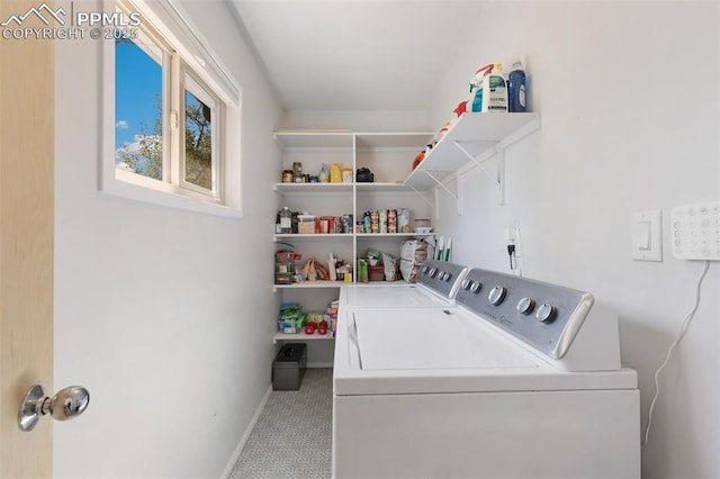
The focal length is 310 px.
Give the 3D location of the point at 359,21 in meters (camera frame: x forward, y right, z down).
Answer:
(1.78, 0.00, -1.24)

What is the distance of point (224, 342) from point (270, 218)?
1177 millimetres

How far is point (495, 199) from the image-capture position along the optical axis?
1526mm

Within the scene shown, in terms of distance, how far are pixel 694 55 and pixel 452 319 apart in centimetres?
90

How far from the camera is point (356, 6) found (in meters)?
1.65

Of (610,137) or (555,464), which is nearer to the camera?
(555,464)

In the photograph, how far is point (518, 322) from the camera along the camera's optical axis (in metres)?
0.84

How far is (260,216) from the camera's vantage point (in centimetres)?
228

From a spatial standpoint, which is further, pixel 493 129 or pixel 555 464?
pixel 493 129

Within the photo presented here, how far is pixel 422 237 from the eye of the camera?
9.23 feet

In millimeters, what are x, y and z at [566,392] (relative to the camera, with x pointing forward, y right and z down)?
(651, 432, 322)

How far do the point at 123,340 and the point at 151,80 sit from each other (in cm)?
101

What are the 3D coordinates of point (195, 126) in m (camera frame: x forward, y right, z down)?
(1.62, -0.86, -0.59)

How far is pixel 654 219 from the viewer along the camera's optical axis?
0.71 metres

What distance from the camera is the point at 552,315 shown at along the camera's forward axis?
0.73 metres

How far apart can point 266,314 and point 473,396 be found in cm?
202

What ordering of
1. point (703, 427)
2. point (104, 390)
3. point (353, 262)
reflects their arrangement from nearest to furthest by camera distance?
1. point (703, 427)
2. point (104, 390)
3. point (353, 262)

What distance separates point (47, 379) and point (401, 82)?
261cm

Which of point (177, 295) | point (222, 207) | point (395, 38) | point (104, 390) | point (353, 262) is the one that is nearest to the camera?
point (104, 390)

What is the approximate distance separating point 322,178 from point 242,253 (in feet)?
3.92

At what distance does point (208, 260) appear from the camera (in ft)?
4.76

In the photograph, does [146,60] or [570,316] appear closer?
[570,316]

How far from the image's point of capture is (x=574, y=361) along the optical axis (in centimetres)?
66
